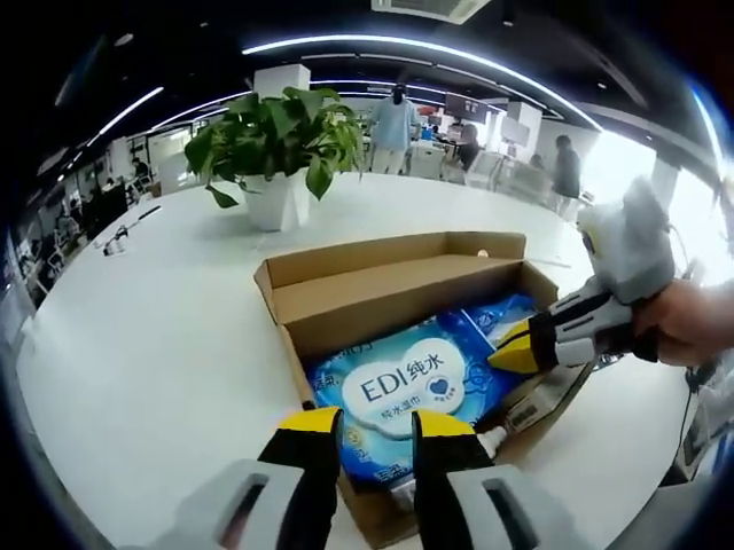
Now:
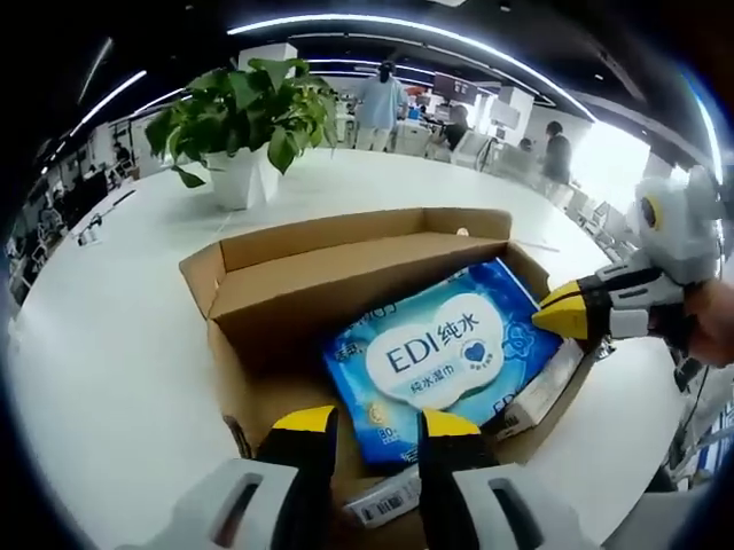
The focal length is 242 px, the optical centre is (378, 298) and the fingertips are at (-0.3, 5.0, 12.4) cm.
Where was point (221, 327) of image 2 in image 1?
[289, 333]
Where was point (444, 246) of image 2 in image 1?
[467, 267]
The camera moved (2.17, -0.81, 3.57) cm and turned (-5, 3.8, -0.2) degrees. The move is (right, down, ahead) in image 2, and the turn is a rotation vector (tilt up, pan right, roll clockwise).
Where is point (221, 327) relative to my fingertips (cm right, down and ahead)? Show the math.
In image 1: (289, 333)
Lens distortion: too large to triangulate
Estimated depth ≈ 13.2 cm
Right of the camera ≈ -10.1 cm
Down from the camera ≈ 1.9 cm
From the fingertips = (right, down, depth) - fingertips = (-10.1, 1.9, 13.2) - (-0.3, 5.0, 12.4) = (-9.8, -3.1, 0.8) cm
Between the fingers? no
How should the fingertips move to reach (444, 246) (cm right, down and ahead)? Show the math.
In image 1: (467, 267)
Lens distortion: small
With the camera's turn undone = (467, 267) rotated by (5, -3.8, 0.2) degrees = (450, 246)
Disparity in x = 450 - 444 = 6 px, too small to triangulate
Estimated depth ≈ 22.0 cm
Right of the camera ≈ 6.2 cm
Down from the camera ≈ -4.9 cm
From the fingertips = (right, down, depth) - fingertips = (6.2, -4.9, 22.0) - (-0.3, 5.0, 12.4) = (6.5, -9.9, 9.6) cm
Between the fingers? no
